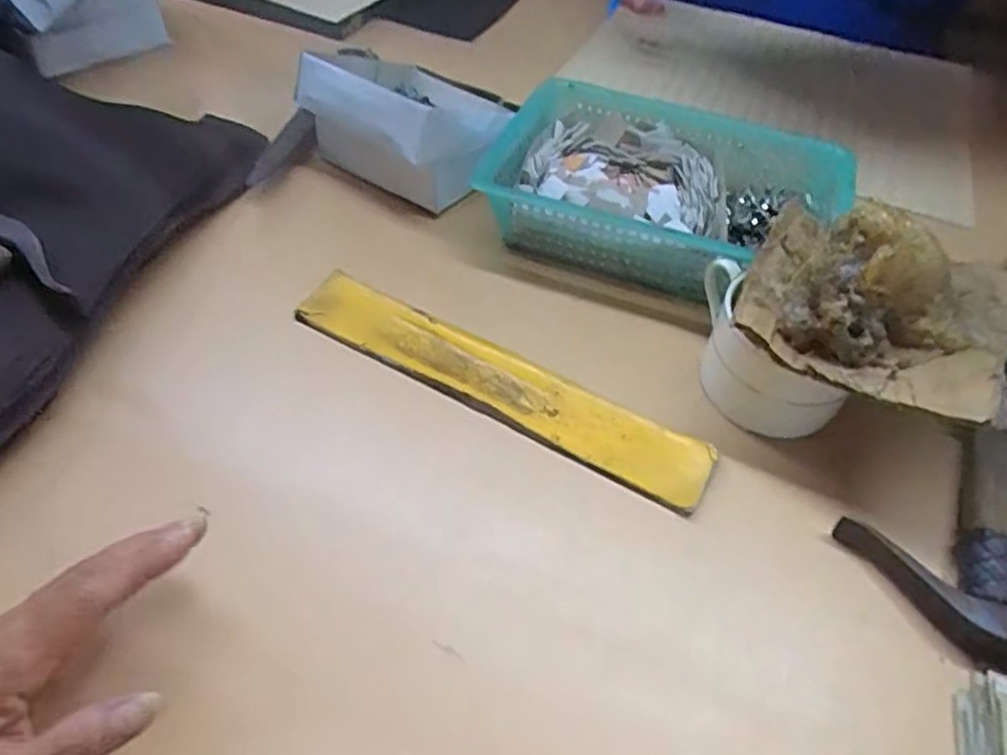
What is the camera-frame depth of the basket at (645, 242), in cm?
48.4
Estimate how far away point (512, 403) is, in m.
0.408
